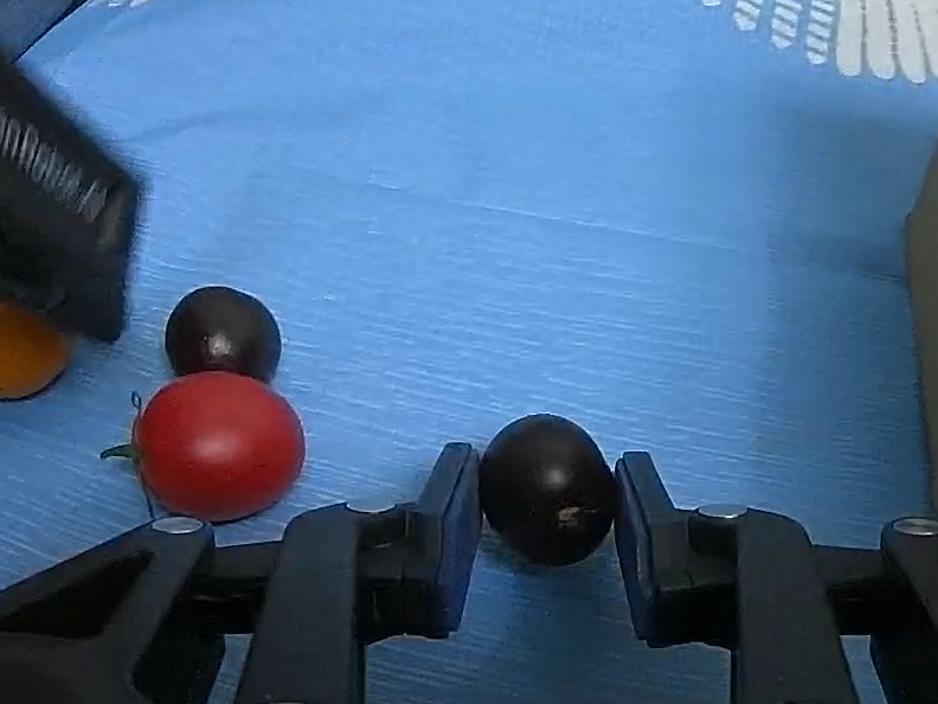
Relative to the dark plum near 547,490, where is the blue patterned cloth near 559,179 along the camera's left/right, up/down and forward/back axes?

3 mm right; 60 mm up; 122 mm forward

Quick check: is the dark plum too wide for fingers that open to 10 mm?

Yes

